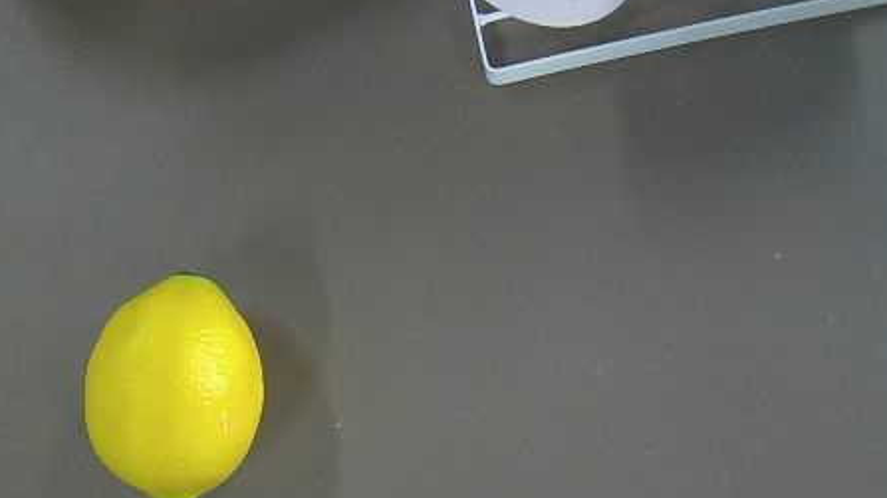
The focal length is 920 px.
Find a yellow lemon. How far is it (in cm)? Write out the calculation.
Pixel: (173, 368)
Edge pixels: (122, 306), (225, 478)
Size in the image = √((225 - 122)² + (478 - 306)²) = 200 px
Actual size ≈ 7.7 cm
Depth = focal length · actual size / size in the image = 920 · 7.7 / 200 = 35.4 cm
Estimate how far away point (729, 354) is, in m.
0.387
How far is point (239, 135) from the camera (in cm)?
41.8
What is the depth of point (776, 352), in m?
0.386
